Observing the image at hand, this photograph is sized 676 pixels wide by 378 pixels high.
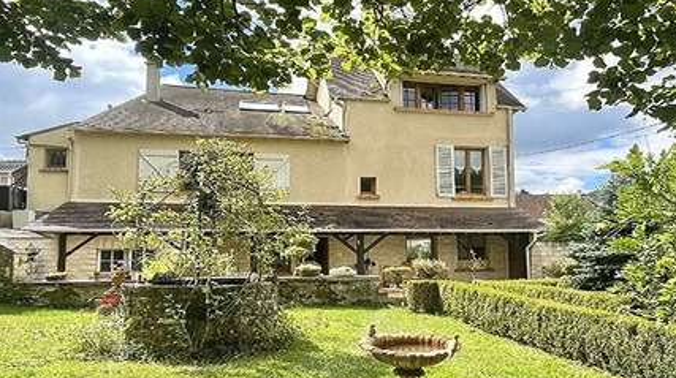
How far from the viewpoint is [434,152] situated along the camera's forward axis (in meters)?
18.5

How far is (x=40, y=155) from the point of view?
19.3 metres

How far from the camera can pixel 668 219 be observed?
452 centimetres

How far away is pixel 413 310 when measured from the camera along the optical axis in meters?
13.3

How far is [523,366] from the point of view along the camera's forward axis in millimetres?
7052

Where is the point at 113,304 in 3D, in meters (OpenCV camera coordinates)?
(-4.04, 2.15, 10.32)

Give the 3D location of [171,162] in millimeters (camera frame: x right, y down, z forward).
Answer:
(-4938, -772, 17180)

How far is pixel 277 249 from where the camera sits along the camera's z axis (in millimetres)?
8994

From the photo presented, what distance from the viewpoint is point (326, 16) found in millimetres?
3857

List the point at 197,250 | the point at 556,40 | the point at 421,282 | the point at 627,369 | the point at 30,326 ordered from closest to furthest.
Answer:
the point at 556,40, the point at 627,369, the point at 197,250, the point at 30,326, the point at 421,282

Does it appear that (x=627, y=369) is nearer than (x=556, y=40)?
No

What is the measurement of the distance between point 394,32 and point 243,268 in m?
14.6

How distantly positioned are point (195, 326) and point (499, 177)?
1325 centimetres

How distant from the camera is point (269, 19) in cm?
365

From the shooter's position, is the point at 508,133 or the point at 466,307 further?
the point at 508,133

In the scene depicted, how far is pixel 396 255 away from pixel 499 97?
6902 millimetres

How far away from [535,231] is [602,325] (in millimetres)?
10348

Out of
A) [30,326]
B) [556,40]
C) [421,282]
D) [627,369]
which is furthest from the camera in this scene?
[421,282]

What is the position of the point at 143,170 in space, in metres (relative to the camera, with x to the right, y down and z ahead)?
(-5.79, -0.53, 17.28)

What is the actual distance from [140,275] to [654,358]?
29.0 feet

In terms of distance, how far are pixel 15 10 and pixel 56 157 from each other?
59.1 feet

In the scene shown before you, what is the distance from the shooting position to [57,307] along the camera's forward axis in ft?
44.7
